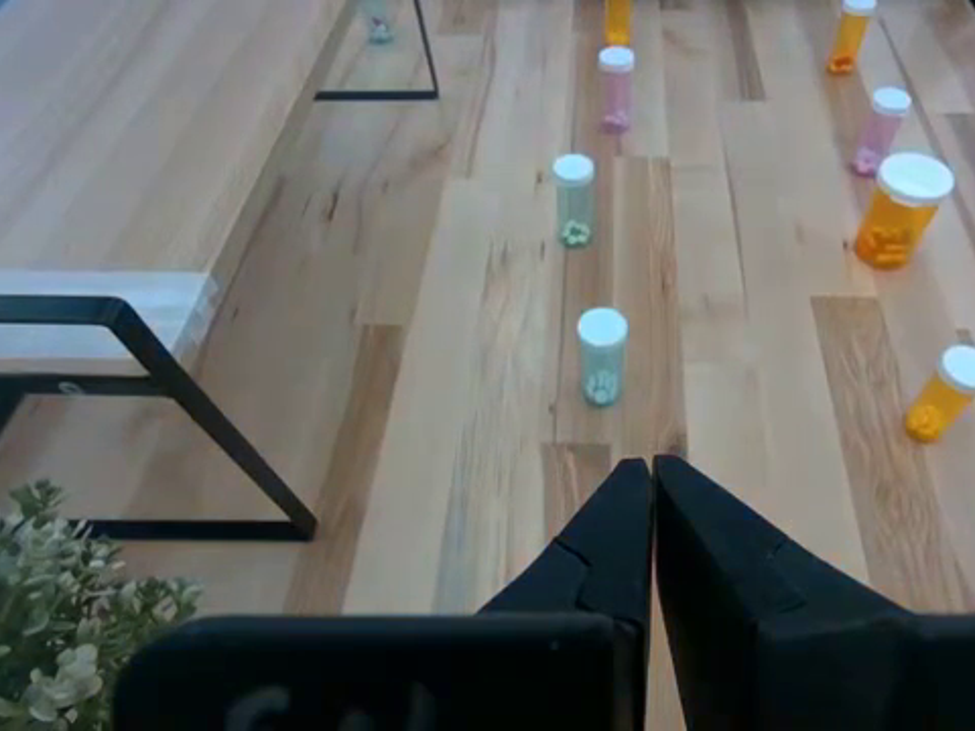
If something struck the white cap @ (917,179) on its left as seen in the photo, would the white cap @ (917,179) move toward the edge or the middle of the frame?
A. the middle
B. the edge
B
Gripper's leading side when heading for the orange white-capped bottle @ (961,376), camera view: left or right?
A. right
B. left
A
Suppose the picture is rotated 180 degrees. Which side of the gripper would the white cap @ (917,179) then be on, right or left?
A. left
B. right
A
